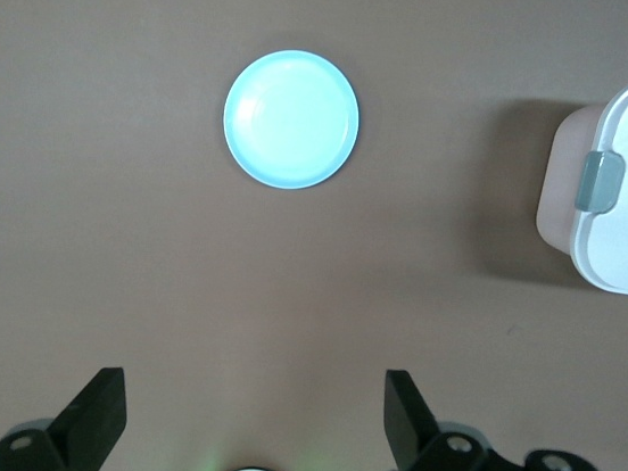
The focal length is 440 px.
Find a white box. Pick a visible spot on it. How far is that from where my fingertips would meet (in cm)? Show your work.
Where the fingertips would meet: at (254, 394), depth ≈ 16.4 cm
White box: at (605, 206), depth ≈ 47.1 cm
Forward = object depth − fingertip depth = 47.1 − 16.4 = 30.7 cm
Right of the fingertips ≈ 35.9 cm
Down from the fingertips ≈ -8.5 cm
Distance = √(forward² + right² + down²) = √(30.7² + 35.9² + (-8.5)²) = 48.0 cm
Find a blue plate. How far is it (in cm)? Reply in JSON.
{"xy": [290, 120], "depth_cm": 61.8}
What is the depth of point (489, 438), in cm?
70.1
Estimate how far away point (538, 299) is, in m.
0.654
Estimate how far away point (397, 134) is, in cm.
62.0
